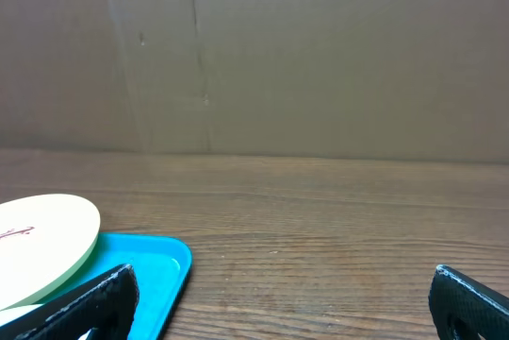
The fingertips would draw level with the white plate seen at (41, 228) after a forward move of 0.239 meters.
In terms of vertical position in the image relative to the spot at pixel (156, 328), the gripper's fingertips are further up.
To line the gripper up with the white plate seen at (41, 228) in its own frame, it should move 0.302 meters left and 0.153 meters down.
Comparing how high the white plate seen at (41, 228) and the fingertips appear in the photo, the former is higher.
